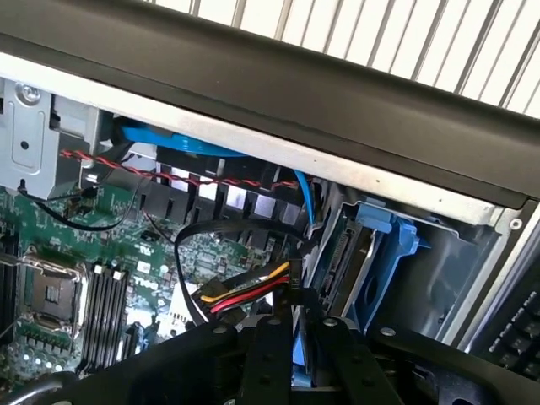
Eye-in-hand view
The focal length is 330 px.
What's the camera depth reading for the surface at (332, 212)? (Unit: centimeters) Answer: Close to 18.2 centimetres.
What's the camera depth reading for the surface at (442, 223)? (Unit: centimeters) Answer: Close to 16.0 centimetres.
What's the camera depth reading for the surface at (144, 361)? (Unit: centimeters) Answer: Close to 8.5 centimetres.
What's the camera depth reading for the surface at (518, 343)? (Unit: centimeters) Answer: Close to 30.5 centimetres.
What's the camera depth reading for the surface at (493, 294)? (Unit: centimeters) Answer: Close to 15.2 centimetres.
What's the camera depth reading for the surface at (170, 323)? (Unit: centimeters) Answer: Close to 36.1 centimetres.
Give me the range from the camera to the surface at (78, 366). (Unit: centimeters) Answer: It's about 38.9 centimetres away.
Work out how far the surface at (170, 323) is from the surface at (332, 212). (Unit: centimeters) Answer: I'd say 26.1 centimetres.
